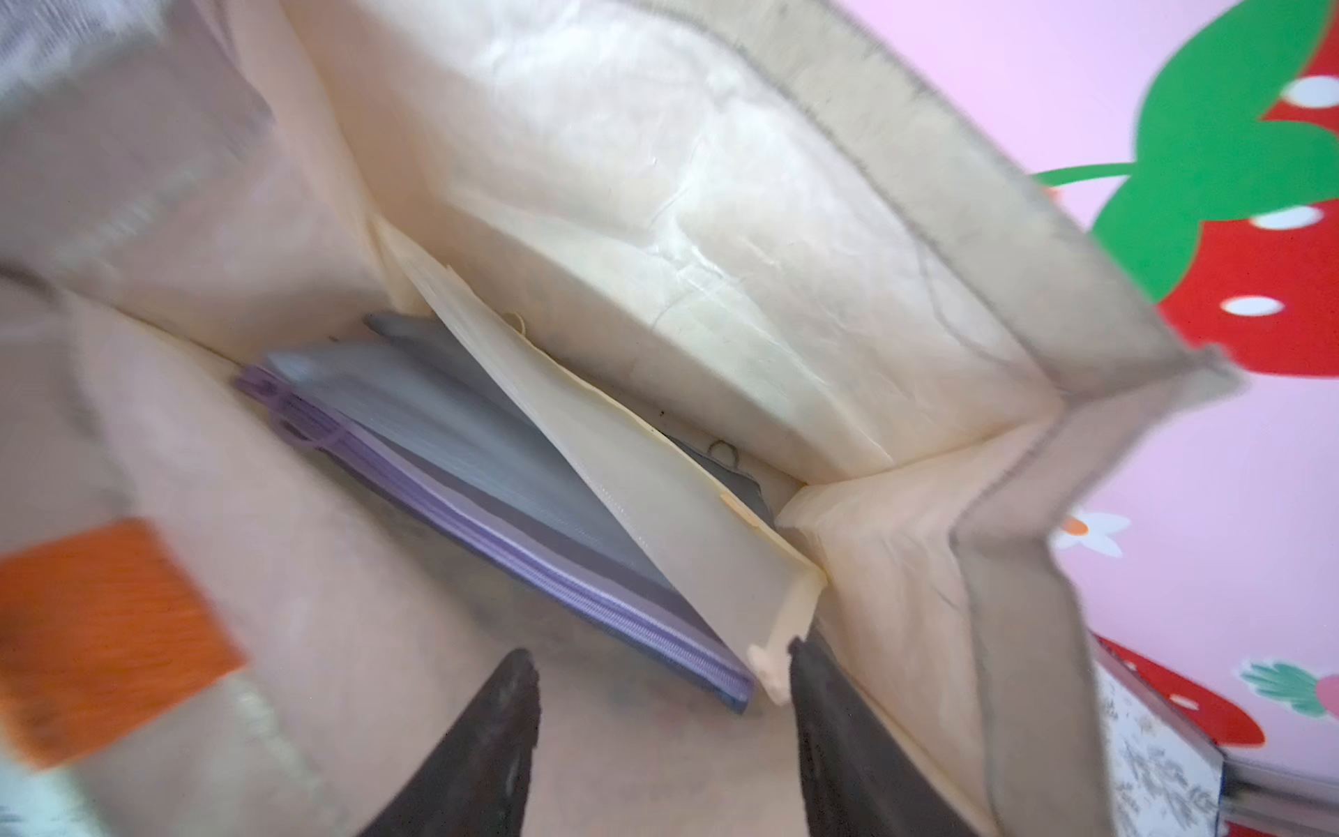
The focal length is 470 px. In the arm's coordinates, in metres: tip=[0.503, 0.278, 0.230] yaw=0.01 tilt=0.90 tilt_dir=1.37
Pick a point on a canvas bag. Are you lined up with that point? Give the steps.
Canvas bag: pixel (927, 356)
Where the gripper would land if it went straight down: (586, 650)
Offset right in the image ≈ 0.105 m
Offset up in the image ≈ 0.097 m
Image right, in the arm's axes = (cos(yaw), sin(yaw)) = (cos(0.01), sin(0.01)) = (1.000, 0.010)
Image up, in the arm's axes = (-sin(yaw), cos(yaw)) = (-0.010, 1.000)
Move = offset right * image right + offset up * image up = 0.105 * (1.000, 0.010) + 0.097 * (-0.010, 1.000) = (0.104, 0.098) m
New position = tip + move = (0.503, 0.278) + (0.104, 0.098) = (0.607, 0.376) m
Distance to move = sqrt(0.104^2 + 0.098^2) = 0.143 m
Lined up (within 0.02 m)? 0.143 >= 0.02, so no
